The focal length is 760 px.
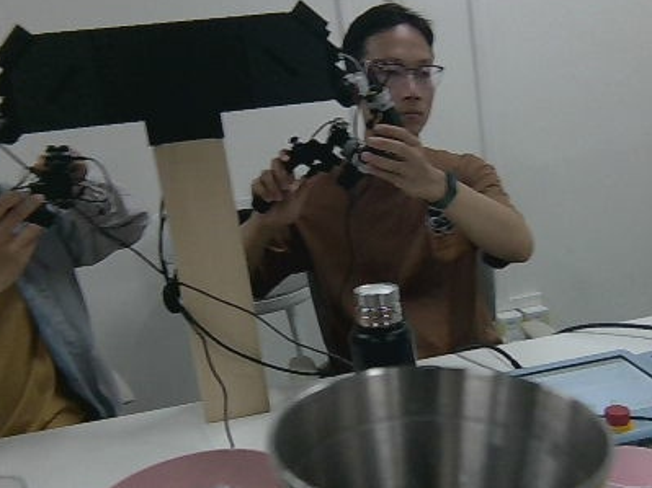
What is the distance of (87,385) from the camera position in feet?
4.398

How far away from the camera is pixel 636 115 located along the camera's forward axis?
2.617 m

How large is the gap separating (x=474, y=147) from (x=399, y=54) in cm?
114.8

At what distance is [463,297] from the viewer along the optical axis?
154.6 centimetres

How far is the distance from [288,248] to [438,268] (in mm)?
314

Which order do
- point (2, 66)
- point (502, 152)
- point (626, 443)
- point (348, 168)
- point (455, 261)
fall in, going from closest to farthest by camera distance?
point (626, 443) → point (2, 66) → point (348, 168) → point (455, 261) → point (502, 152)

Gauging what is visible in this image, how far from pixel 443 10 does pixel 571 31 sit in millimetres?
461

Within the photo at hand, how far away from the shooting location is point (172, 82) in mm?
1000

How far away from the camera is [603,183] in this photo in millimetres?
2625

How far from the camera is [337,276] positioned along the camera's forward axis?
153.8 cm

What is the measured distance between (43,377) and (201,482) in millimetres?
654

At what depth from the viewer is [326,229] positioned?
1530 mm

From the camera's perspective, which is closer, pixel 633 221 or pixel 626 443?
pixel 626 443

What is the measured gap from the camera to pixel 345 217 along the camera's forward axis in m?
1.525

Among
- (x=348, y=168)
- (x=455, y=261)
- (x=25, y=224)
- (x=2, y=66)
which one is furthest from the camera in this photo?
(x=455, y=261)

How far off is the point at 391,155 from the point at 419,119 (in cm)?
32.4

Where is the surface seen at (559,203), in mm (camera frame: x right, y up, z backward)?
(808, 142, -2597)

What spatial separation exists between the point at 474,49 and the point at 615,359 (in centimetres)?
162.3

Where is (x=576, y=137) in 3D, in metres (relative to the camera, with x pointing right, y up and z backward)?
(0.857, 0.365, -2.578)

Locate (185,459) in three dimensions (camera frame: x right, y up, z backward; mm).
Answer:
(-141, -218, -768)

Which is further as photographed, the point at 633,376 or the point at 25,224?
the point at 25,224

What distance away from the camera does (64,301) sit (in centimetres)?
135.5

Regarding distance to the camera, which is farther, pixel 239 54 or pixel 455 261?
pixel 455 261
